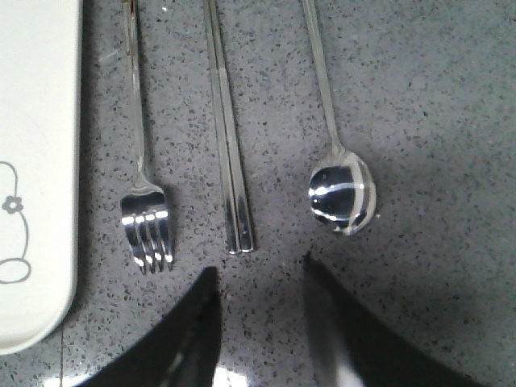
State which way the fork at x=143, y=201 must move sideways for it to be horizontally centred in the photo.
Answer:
Right
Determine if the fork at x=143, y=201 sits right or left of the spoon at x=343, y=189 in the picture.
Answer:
Left
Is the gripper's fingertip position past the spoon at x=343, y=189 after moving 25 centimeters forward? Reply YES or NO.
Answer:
YES
